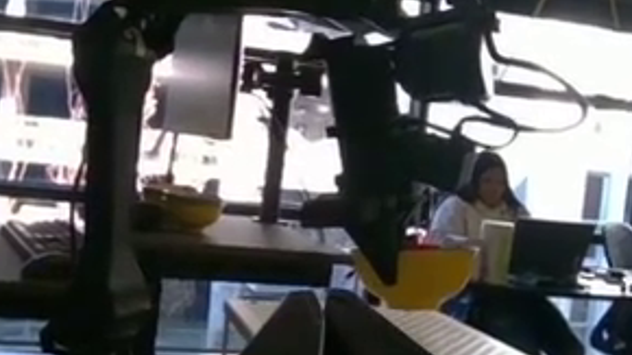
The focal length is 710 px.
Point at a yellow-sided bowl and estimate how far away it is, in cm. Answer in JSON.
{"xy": [432, 268], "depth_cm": 63.1}
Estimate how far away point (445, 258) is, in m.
0.635
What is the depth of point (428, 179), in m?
0.575
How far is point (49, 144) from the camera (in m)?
3.321
